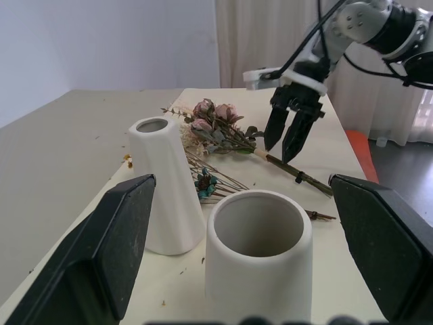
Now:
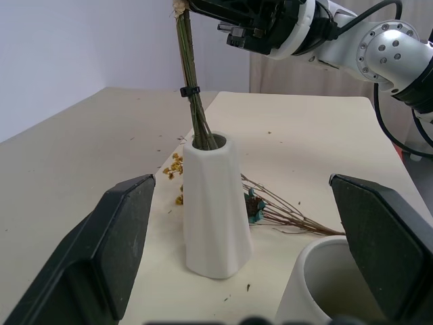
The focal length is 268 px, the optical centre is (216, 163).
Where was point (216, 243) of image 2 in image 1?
[169, 220]
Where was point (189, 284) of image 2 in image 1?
[148, 263]
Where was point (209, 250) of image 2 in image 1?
[163, 228]
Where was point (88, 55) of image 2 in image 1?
[47, 54]
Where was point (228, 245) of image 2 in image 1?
[181, 222]
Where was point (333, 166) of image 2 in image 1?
hidden
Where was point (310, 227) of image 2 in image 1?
hidden
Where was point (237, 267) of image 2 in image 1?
[192, 244]
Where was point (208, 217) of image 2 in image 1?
[158, 195]
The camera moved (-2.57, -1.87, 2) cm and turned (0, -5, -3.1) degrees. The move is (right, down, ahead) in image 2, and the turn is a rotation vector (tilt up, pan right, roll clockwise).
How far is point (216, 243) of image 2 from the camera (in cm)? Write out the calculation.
In image 1: (169, 220)
Lens distortion: small
With the camera's turn undone = (169, 220) rotated by (0, 5, 3.1) degrees = (190, 217)
Shift in x = 190 − 216 = -26 px
Pixels from centre = 190 − 216 = -26 px
Depth = (focal length × move right − pixels from centre × move ahead) / shift = (268 × (-2.57) − (-26) × 2) / (-26) = (-688.76 − (-52)) / (-26) = -636.76 / (-26) = 24.5 cm
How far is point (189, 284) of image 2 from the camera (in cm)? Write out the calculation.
In image 1: (148, 263)
Lens distortion: small
With the camera's turn undone = (148, 263) rotated by (0, 5, 3.1) degrees = (167, 258)
Shift in y = 258 − 284 = -26 px
Pixels from centre = 258 − 163 = 95 px
Depth = (focal length × move down − pixels from centre × move ahead) / shift = (268 × (-1.87) − 95 × 2) / (-26) = (-501.16 − 190) / (-26) = -691.16 / (-26) = 26.6 cm
